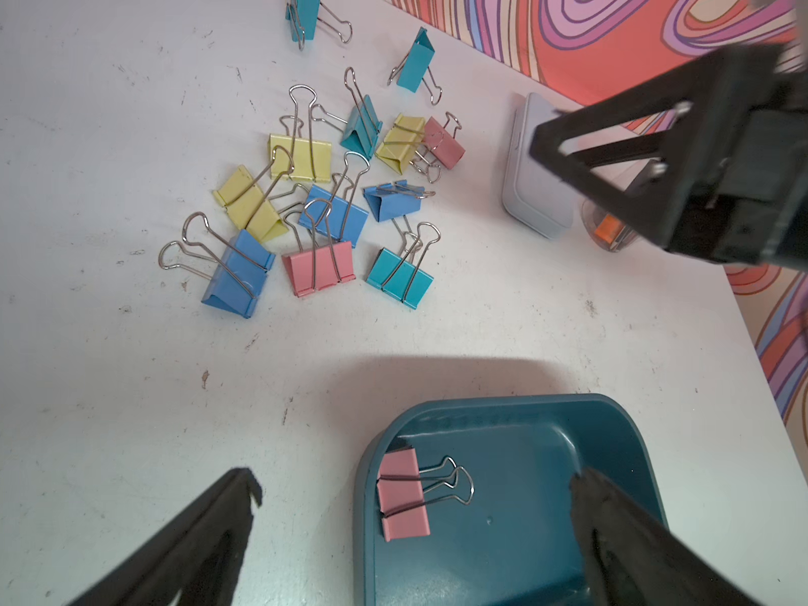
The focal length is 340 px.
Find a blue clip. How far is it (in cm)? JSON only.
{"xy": [224, 295], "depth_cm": 22.6}
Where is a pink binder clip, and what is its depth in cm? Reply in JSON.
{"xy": [403, 501], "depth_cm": 22.4}
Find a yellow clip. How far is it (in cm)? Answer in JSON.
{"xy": [396, 150], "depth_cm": 33.7}
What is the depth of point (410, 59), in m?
0.376
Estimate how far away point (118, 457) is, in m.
0.191
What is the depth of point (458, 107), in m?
0.436
